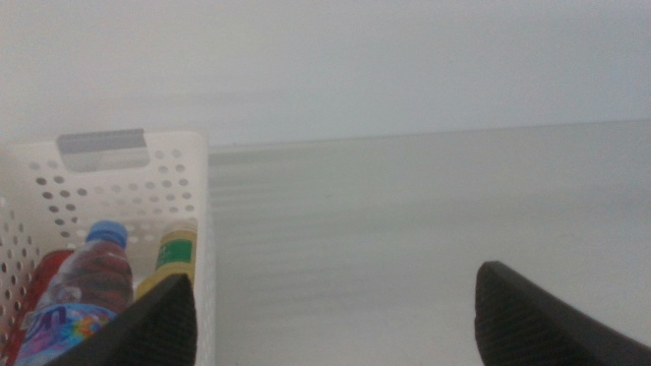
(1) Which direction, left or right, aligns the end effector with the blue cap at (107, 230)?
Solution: left
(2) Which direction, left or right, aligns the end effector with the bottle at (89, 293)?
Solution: left
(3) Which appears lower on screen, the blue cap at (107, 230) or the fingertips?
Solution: the fingertips
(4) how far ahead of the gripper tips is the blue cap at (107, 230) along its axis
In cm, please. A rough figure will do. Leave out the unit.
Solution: 26
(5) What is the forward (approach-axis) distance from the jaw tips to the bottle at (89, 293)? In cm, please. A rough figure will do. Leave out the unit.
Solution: 18
